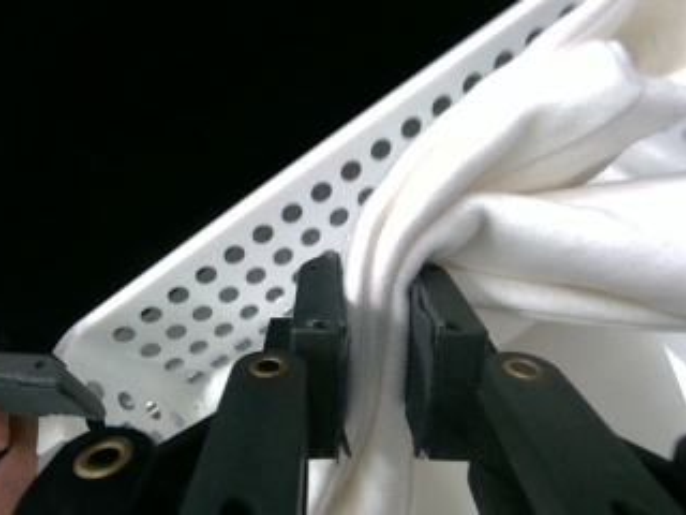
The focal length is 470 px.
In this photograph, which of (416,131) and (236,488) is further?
(416,131)

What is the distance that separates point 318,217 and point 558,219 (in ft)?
0.344

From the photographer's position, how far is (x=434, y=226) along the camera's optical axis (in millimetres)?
97

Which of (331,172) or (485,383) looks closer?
(485,383)

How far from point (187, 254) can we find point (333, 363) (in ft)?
0.388

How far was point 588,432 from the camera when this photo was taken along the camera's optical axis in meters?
0.058

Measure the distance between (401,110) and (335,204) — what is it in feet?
0.146

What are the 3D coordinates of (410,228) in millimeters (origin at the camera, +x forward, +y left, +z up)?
(90, -13, 6)

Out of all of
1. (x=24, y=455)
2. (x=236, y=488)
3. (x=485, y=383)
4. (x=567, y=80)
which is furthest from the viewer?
(x=24, y=455)

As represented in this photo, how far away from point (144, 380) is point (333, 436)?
0.150 m

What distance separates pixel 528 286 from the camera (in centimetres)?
11.6

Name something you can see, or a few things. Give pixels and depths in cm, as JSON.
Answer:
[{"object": "cloth", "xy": [594, 247], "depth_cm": 10.1}, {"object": "basket wall", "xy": [221, 312], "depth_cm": 19.9}]

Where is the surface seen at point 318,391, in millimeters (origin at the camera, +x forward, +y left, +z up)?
(76, 4, -22)

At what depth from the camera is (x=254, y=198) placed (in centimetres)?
17.7

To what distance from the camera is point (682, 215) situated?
0.325 ft

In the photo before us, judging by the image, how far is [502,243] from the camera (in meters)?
0.106

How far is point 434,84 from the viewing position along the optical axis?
0.576ft

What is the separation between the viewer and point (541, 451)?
0.178 ft
